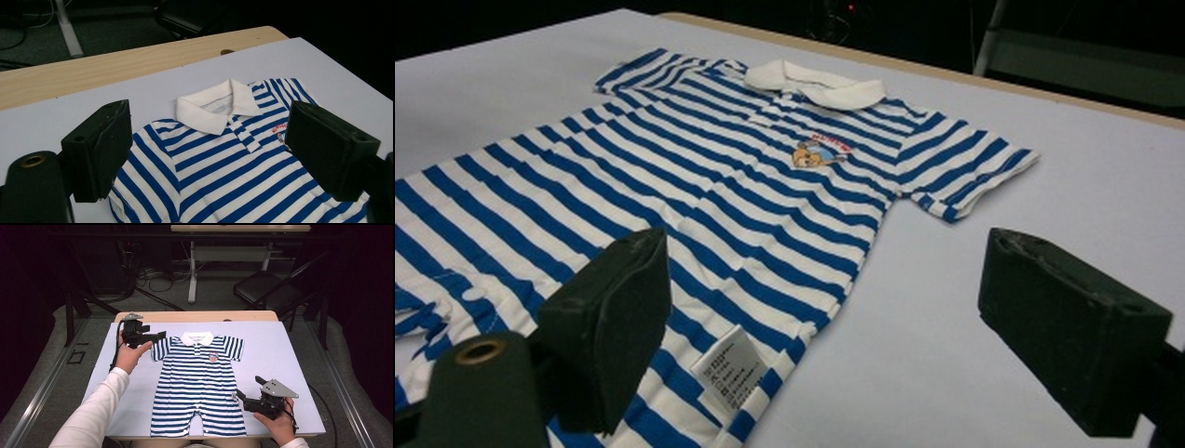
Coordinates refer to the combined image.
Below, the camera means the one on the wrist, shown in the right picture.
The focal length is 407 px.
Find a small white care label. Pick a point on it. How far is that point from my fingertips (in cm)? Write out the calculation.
Where the fingertips would meet: pixel (821, 246), depth ≈ 11.2 cm
Small white care label: pixel (731, 371), depth ≈ 15.2 cm
Ahead = object depth − fingertip depth = 15.2 − 11.2 = 4.0 cm
Right of the fingertips ≈ -3.1 cm
Down from the fingertips ≈ 4.9 cm
Straight-line distance = √(ahead² + right² + down²) = √(4.0² + (-3.1)² + 4.9²) = 7.0 cm
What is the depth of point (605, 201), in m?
0.25
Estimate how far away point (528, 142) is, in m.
0.30
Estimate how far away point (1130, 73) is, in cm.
130.8
